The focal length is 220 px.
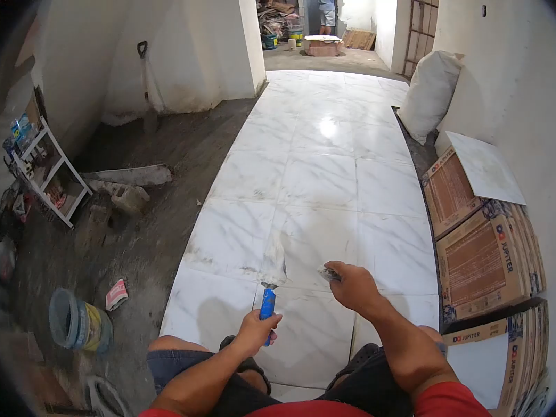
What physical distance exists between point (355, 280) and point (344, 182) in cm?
79.6

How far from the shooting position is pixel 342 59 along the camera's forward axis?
7.761 ft

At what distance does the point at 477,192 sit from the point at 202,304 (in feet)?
3.881

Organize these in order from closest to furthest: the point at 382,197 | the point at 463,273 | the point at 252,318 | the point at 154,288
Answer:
the point at 252,318 < the point at 463,273 < the point at 154,288 < the point at 382,197

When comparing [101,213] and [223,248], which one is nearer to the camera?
[223,248]

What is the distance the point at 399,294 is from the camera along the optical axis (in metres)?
0.744

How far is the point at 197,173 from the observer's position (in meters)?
1.270

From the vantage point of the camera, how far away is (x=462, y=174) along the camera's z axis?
2.382 feet

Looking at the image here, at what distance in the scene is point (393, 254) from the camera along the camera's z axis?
838 millimetres

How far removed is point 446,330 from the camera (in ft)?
1.919

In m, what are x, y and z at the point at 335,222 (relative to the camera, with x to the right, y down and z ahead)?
(0.268, 0.063, 0.973)

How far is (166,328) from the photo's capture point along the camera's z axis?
739mm

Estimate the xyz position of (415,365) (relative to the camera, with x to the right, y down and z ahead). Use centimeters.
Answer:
(22.5, 26.5, 23.0)

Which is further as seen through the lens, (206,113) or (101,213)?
(206,113)

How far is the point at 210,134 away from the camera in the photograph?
150.7 centimetres

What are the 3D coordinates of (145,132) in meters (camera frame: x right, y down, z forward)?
(-1.300, -0.733, 1.711)

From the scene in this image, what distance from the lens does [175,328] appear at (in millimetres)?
739

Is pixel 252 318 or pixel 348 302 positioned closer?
pixel 348 302

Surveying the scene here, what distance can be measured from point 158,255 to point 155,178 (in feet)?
1.682

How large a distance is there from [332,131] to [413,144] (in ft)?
1.980

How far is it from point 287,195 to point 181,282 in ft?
2.202

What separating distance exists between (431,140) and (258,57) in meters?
1.669

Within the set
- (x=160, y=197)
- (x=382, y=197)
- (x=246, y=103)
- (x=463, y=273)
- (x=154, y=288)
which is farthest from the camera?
(x=246, y=103)
